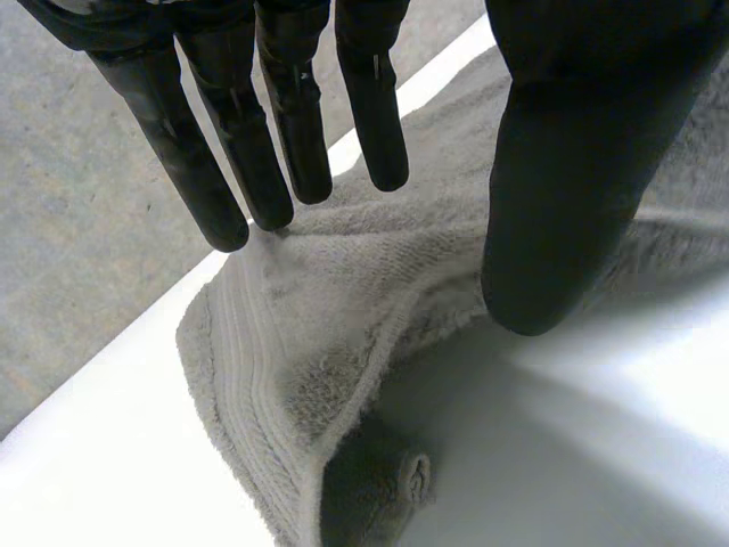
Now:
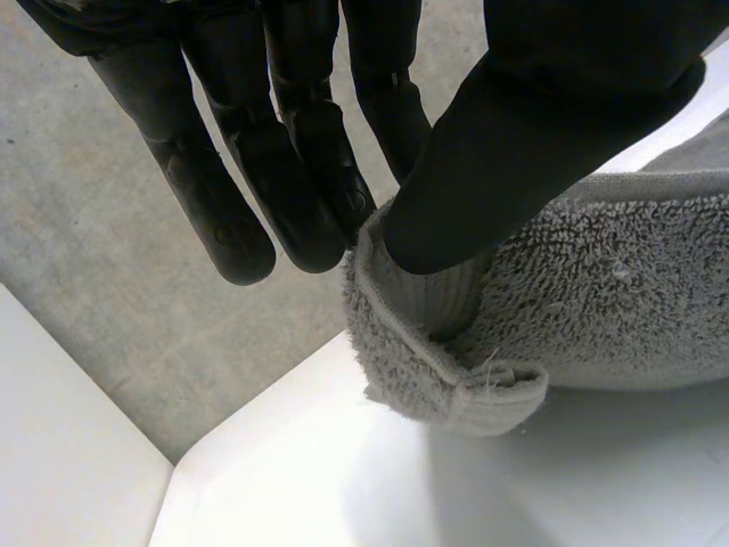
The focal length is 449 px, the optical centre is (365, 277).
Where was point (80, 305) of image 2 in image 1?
out of view
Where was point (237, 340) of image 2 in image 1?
[50, 303]
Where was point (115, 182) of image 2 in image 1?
out of view
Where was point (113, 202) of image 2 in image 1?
out of view
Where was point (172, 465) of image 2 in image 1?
out of view
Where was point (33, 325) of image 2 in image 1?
out of view
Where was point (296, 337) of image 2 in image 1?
[126, 293]
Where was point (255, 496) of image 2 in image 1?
[74, 469]
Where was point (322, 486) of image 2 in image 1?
[146, 442]
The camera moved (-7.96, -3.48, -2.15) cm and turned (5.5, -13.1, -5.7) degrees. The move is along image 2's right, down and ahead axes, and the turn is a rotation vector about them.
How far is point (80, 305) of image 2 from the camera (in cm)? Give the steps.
In image 1: out of view, so can't triangulate
Estimated depth: about 61.1 cm
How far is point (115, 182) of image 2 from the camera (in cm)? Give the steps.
In image 1: out of view, so can't triangulate
Estimated depth: about 60.1 cm
